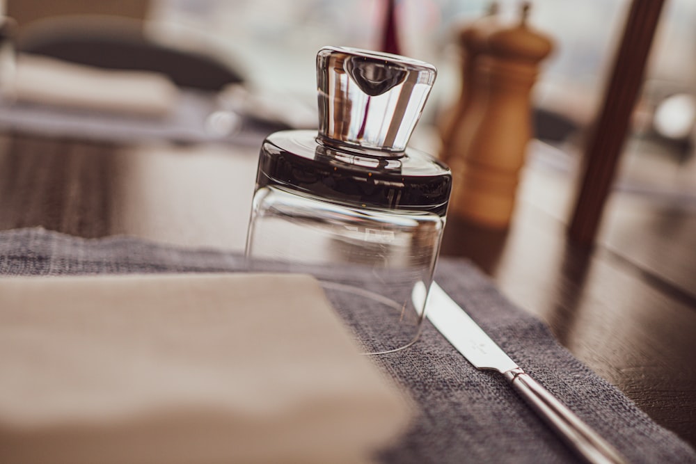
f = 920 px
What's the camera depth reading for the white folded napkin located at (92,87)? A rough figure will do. 107 cm.
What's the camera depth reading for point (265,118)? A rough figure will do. 110 cm.
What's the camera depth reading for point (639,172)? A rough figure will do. 89 cm.
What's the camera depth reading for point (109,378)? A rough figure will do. 36 cm.
